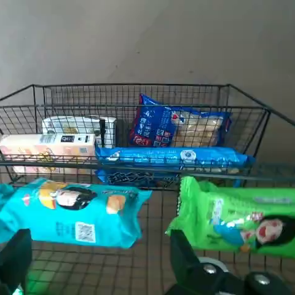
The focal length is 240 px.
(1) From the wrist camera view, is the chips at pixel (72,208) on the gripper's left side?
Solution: yep
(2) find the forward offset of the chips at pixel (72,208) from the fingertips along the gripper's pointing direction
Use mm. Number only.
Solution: 20
